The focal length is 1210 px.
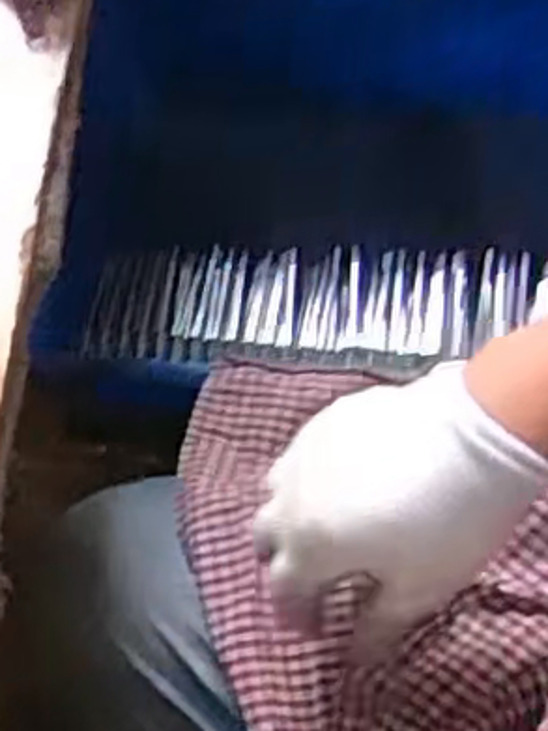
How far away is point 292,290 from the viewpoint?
830mm

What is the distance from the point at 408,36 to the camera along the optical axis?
777 mm

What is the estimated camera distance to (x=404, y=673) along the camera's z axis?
0.53 meters

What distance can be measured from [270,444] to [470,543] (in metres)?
0.21

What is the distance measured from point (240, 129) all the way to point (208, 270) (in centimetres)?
10.0

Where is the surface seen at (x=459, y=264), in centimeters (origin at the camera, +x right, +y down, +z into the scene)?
(11.9, -6.4, 79.8)

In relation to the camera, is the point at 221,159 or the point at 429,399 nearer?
the point at 429,399

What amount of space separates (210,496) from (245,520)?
0.03m

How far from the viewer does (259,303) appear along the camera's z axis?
82.5 cm

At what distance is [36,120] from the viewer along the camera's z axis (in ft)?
1.85

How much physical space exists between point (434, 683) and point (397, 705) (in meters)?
0.02

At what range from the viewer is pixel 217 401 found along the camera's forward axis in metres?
0.67

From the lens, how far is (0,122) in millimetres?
569

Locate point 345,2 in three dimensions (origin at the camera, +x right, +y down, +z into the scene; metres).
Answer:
(0.043, -0.223, 0.768)

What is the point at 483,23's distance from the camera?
0.77 meters

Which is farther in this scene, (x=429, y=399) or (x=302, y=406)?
(x=302, y=406)

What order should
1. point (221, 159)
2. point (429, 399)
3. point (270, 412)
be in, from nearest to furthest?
point (429, 399) < point (270, 412) < point (221, 159)

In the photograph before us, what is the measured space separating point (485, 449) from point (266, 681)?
18.1 centimetres

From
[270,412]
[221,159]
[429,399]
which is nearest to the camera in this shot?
[429,399]

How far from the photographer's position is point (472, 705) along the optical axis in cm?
50.1

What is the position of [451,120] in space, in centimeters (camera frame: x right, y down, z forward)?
(11.4, -15.7, 80.4)

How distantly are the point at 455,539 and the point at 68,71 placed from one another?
0.28 metres
